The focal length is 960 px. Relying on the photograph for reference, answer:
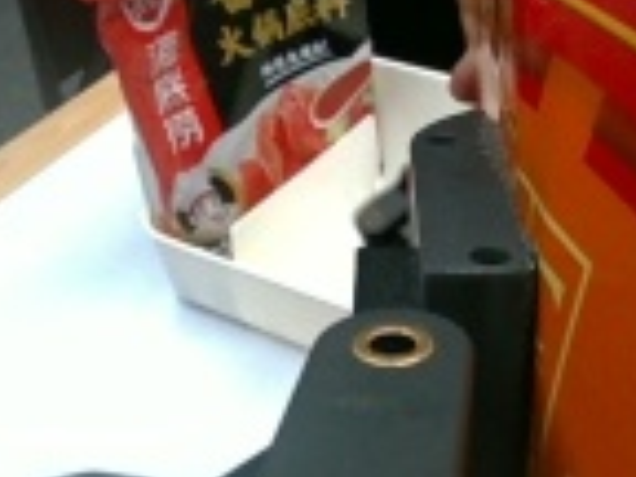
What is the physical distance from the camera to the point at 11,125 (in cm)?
206.2

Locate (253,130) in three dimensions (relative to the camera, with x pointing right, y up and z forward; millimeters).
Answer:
(-30, 53, 482)

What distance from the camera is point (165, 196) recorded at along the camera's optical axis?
18.66 inches

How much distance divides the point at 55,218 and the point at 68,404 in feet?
0.540

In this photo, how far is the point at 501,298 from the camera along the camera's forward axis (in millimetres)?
89

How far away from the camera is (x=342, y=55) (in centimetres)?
50.1

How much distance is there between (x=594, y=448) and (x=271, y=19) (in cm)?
41.6

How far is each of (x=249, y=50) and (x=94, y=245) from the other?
0.563ft

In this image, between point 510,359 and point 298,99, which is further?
point 298,99

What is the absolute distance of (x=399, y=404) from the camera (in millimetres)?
72

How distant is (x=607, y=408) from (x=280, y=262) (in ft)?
1.422

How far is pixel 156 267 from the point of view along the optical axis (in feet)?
1.808

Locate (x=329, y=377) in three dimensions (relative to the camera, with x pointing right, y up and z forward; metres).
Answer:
(0.001, -0.011, 0.075)

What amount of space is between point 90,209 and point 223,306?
15.1 centimetres

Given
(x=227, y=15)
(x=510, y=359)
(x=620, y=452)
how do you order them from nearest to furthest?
1. (x=620, y=452)
2. (x=510, y=359)
3. (x=227, y=15)

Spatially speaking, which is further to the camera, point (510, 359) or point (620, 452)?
point (510, 359)

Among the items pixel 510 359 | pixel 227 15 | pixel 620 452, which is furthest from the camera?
pixel 227 15

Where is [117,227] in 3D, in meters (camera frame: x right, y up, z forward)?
(-0.117, 0.006, 0.588)

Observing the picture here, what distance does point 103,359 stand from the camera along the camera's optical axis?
1.625 feet

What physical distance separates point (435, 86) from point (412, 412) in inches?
17.60

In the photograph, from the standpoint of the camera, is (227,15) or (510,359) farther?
(227,15)

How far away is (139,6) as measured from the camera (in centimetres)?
42.5

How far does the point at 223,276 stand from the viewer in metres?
0.471
